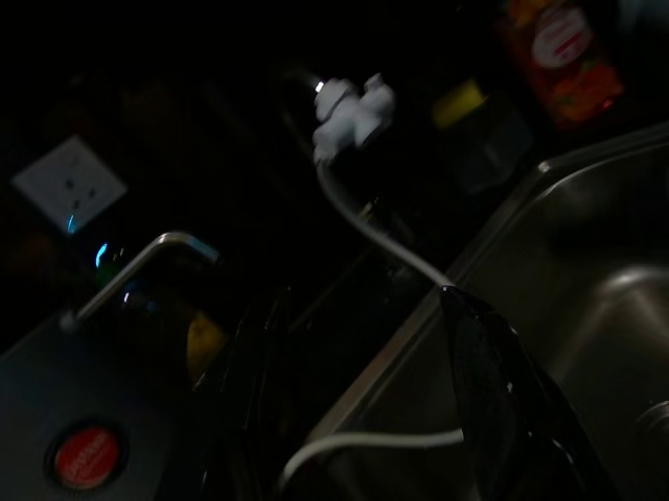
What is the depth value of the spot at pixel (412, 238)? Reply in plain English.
The distance between the lens and the spot at pixel (412, 238) is 0.523 m.

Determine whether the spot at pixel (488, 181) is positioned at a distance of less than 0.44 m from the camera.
No

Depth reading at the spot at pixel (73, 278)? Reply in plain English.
From the lens, the spot at pixel (73, 278) is about 0.421 m away.

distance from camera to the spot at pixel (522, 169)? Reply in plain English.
The scene depth at the spot at pixel (522, 169) is 0.624 m.

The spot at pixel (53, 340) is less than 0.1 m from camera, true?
No

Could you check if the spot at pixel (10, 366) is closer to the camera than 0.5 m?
Yes

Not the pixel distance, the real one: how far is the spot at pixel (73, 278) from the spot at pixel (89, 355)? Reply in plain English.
Going straight from the spot at pixel (73, 278) to the spot at pixel (89, 355) covers 0.161 m.

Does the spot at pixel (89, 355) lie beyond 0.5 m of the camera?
No

